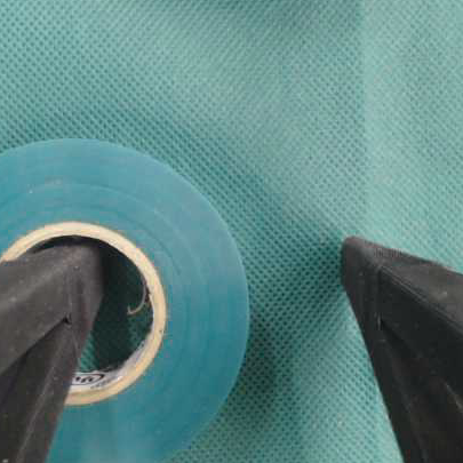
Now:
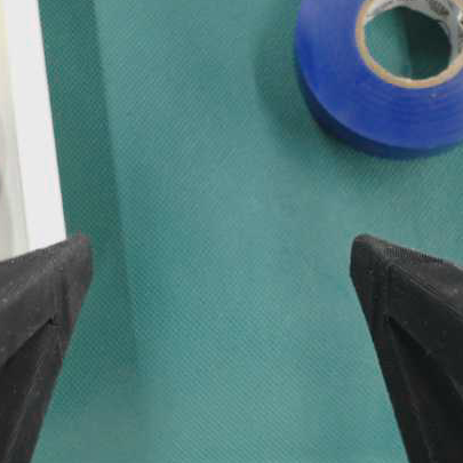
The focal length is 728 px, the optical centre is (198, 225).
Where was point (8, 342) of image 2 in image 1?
on the gripper
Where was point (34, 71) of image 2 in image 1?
out of view
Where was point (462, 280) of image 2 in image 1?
on the gripper
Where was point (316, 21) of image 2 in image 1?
out of view
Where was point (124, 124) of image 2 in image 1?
out of view
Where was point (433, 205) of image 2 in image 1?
[309, 39]
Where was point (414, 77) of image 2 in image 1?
out of view
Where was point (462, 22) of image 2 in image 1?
out of view
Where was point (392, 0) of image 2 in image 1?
out of view
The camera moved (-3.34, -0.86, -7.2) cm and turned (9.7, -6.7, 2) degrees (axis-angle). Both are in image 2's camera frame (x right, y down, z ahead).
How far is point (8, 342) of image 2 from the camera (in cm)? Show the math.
Same point in image 1: it moves with the camera, so can't triangulate
Estimated depth ≈ 12.4 cm
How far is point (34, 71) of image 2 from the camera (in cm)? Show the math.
Same point in image 1: out of view, so can't triangulate
Estimated depth ≈ 21.0 cm
